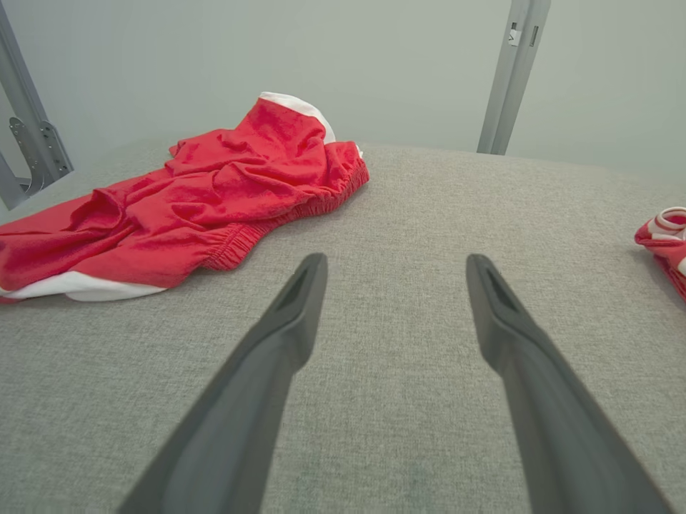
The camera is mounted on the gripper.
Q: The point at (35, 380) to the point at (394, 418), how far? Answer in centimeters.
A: Around 18.9 centimeters.
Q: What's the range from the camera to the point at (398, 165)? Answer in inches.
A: Around 14.9 inches.
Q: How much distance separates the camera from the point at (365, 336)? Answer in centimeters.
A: Around 20.8 centimeters.
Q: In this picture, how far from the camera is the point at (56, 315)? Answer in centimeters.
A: Around 22.6 centimeters.
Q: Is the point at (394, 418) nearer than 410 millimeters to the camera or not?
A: Yes.
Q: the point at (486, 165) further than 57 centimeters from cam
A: No.
